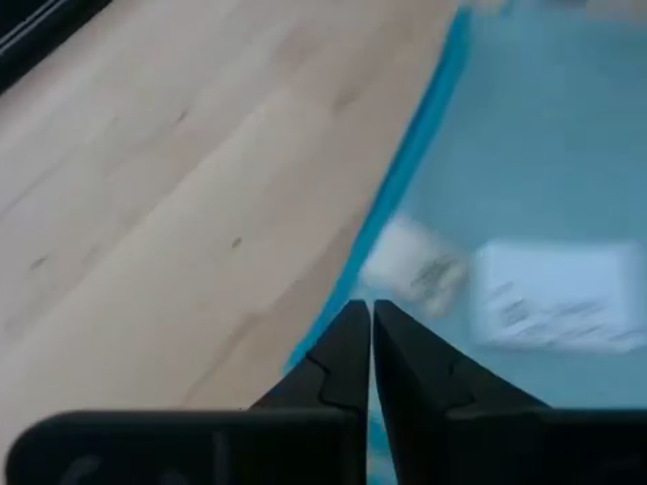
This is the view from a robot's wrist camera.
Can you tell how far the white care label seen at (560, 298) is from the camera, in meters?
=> Approximately 0.153 meters.
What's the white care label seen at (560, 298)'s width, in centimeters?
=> Around 3.8 centimeters across.
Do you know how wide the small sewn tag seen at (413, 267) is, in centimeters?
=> Just about 3.8 centimeters.
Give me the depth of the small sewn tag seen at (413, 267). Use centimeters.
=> I'd estimate 17.4 centimeters.
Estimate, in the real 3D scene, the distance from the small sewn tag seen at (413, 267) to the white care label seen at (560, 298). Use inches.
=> Around 2.1 inches.
